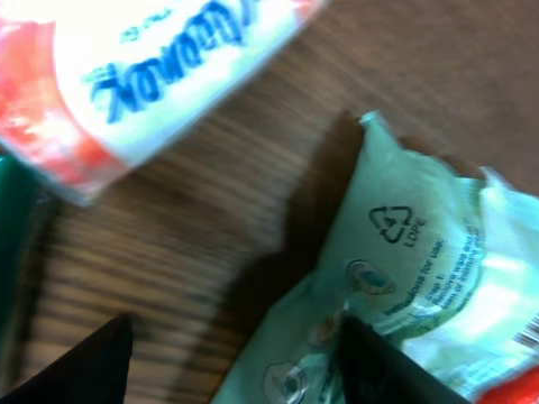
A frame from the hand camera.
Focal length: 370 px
Aiming the tool tip at the pale green crinkled plastic packet seen at (394,276) without moving forward requires 42 mm to the right and 15 mm up.
The estimated depth of the pale green crinkled plastic packet seen at (394,276) from the camera is 93 mm.
